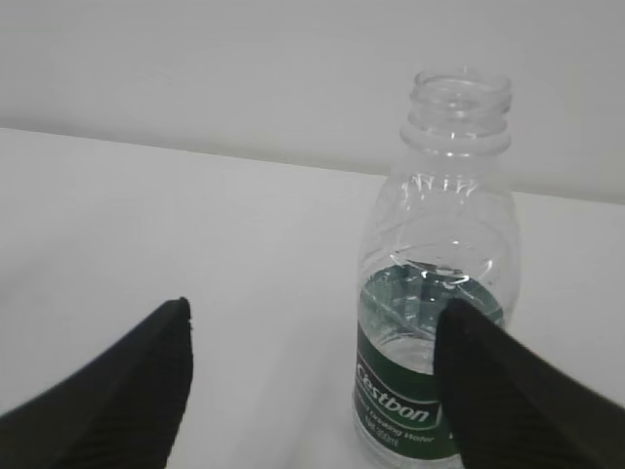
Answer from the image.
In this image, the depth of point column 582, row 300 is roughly 0.313 m.
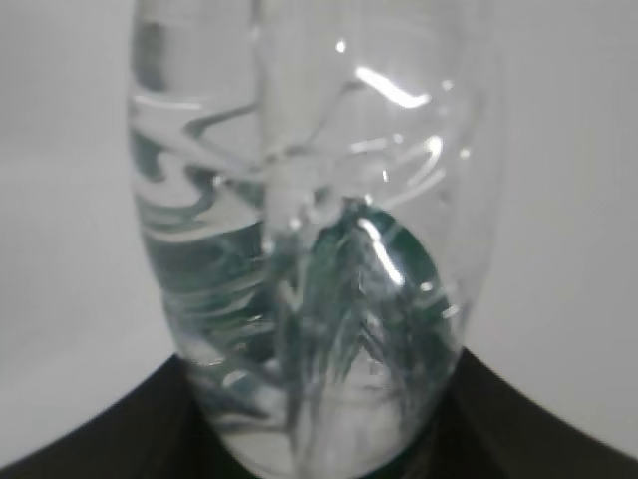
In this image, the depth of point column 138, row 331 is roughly 0.318 m.
